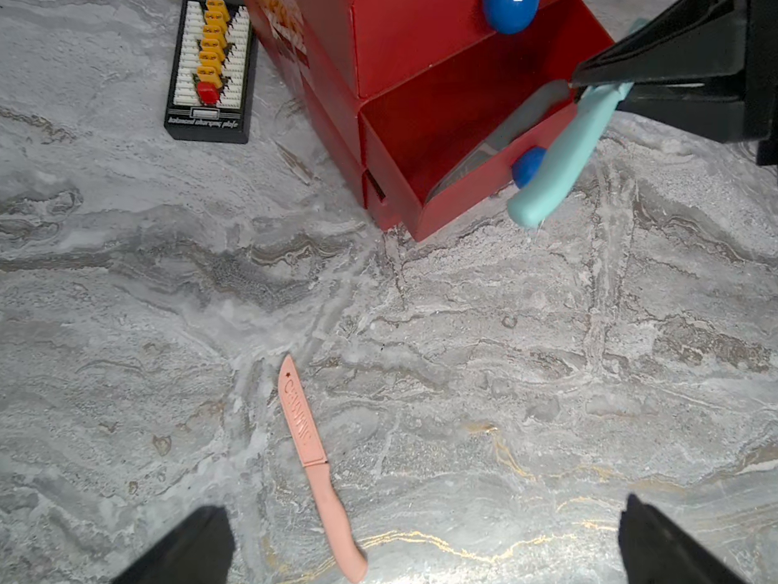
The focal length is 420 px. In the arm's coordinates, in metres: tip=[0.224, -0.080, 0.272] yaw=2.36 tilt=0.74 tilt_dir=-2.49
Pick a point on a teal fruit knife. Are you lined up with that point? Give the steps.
Teal fruit knife: pixel (558, 159)
Going straight down, the gripper lands at: (389, 447)
Gap right in the image: about 0.067 m
Gap up in the image: about 0.130 m
Image right, in the arm's axes = (cos(yaw), sin(yaw)) = (cos(2.36), sin(2.36)) = (-0.710, 0.704)
Image up, in the arm's axes = (-sin(yaw), cos(yaw)) = (-0.704, -0.710)
Move = gap right * image right + gap up * image up = 0.067 * (-0.710, 0.704) + 0.130 * (-0.704, -0.710) = (-0.139, -0.045) m
Target = tip + move = (0.224, -0.080) + (-0.139, -0.045) = (0.085, -0.125) m
Length of the move = sqrt((-0.139)^2 + (-0.045)^2) = 0.146 m
Lined up (within 0.02 m)? 0.146 >= 0.02, so no
